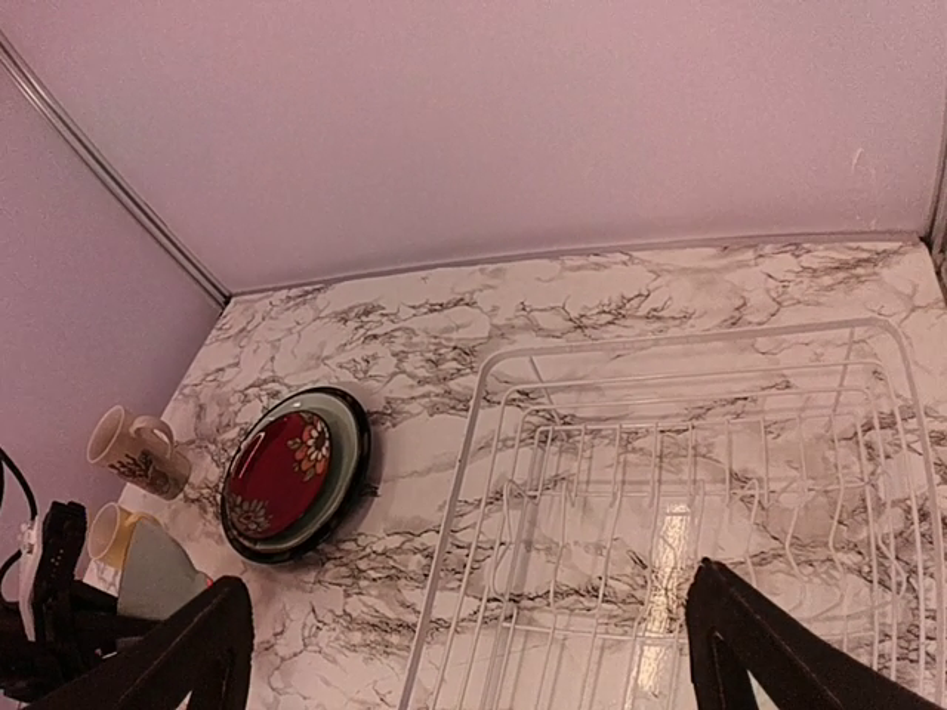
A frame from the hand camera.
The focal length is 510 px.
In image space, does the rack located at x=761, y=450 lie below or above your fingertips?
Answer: above
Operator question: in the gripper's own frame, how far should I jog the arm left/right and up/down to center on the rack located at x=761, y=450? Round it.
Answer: 24 centimetres to the right; 14 centimetres down
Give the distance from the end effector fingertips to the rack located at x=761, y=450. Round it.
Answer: 36 centimetres
